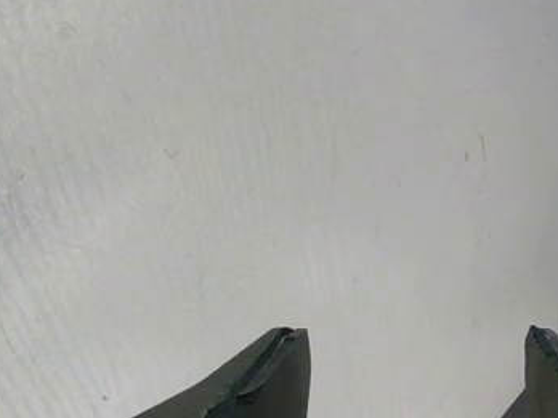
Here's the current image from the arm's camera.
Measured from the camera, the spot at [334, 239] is 12.0 inches away.
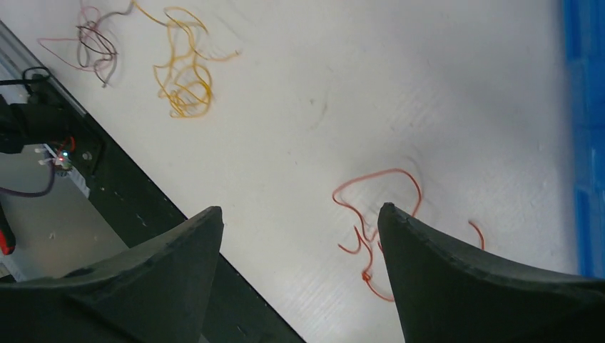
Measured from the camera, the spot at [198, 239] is 4.5 inches away.
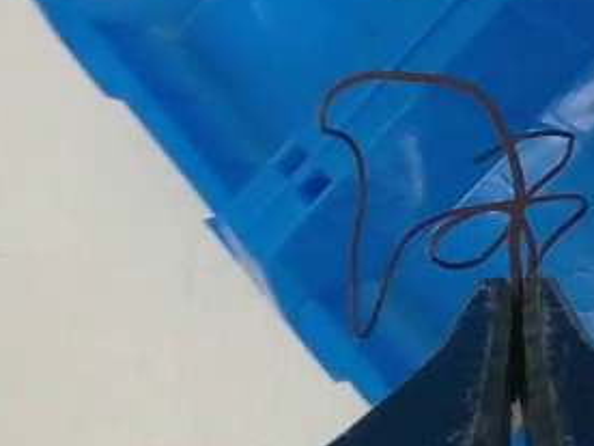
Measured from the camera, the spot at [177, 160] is 15.2 inches away.
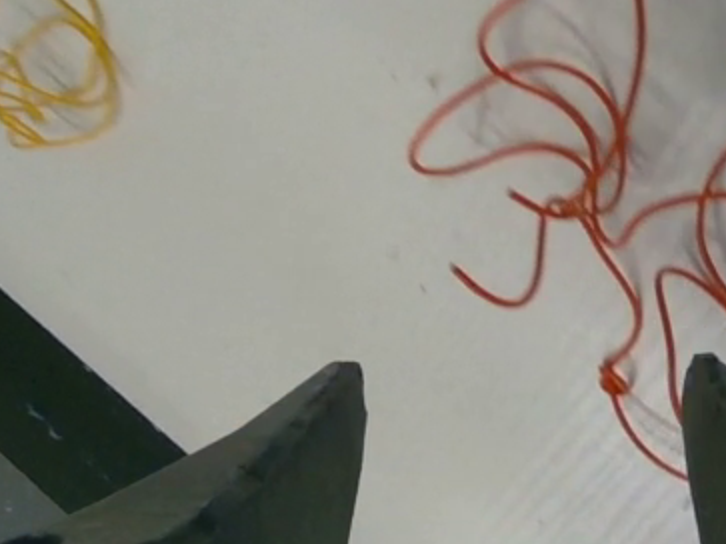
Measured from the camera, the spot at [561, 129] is 8.5 inches away.
